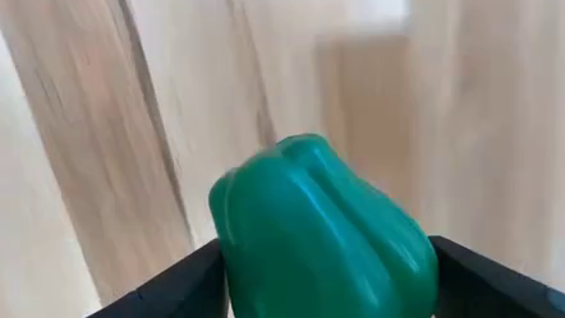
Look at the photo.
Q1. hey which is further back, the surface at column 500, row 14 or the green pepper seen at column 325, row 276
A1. The surface at column 500, row 14.

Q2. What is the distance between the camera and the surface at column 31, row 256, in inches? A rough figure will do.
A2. 6in.

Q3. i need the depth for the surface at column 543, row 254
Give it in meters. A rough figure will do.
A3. 0.16m.

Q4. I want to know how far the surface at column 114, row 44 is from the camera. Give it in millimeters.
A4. 141mm.

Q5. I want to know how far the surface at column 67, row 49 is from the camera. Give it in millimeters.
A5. 141mm.

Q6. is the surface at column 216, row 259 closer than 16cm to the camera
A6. Yes.

